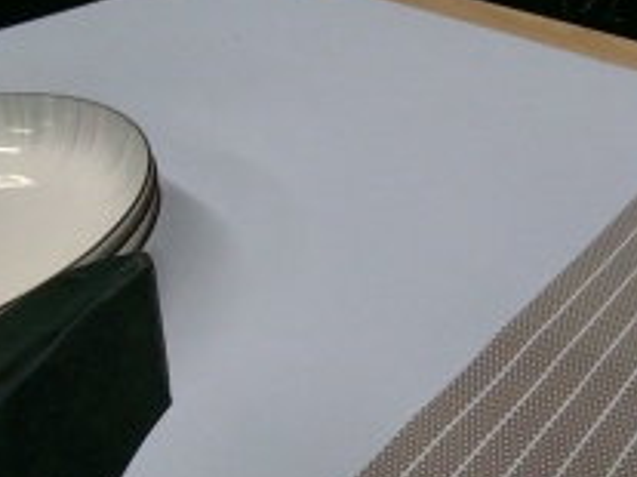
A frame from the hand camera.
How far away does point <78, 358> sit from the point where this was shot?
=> About 73 millimeters.
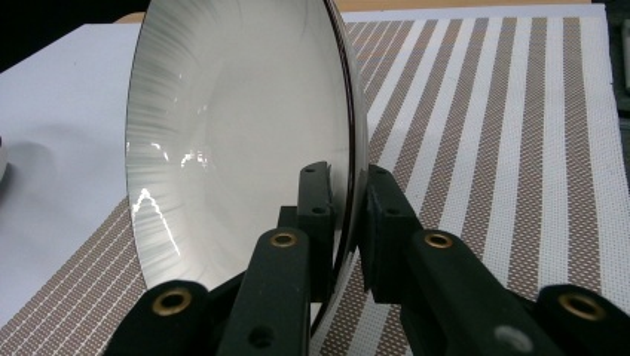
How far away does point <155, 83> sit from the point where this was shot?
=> About 181 millimeters.
